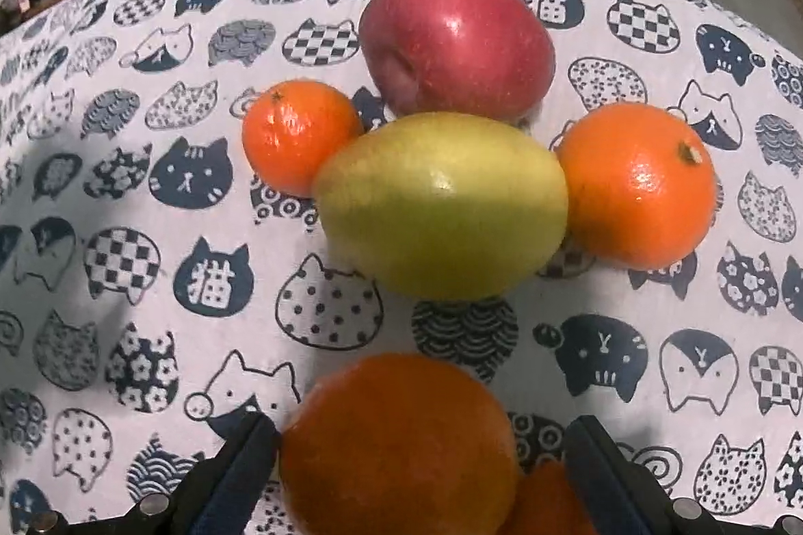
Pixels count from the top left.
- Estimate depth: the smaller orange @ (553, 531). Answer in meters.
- 0.103 m
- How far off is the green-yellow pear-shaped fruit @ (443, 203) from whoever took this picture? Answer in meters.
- 0.109 m
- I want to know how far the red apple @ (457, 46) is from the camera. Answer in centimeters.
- 11.8 cm
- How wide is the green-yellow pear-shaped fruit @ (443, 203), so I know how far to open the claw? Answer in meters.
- 0.078 m
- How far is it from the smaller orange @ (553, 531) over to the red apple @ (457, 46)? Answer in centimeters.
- 15.2 cm
